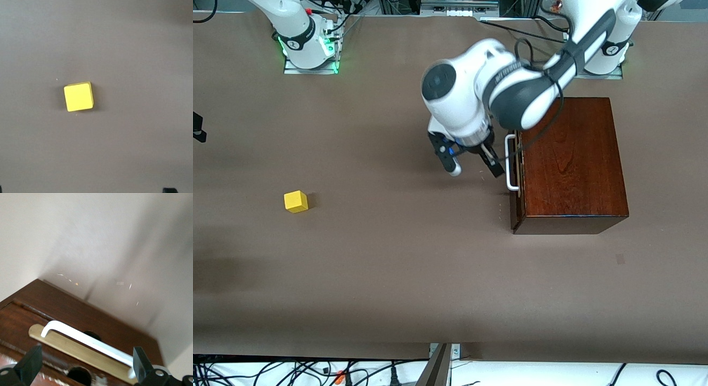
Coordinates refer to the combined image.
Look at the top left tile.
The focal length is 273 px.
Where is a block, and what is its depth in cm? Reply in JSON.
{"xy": [78, 97], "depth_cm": 52.3}
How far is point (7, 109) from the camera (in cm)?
58.2
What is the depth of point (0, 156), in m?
0.595
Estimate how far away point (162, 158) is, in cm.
58.9
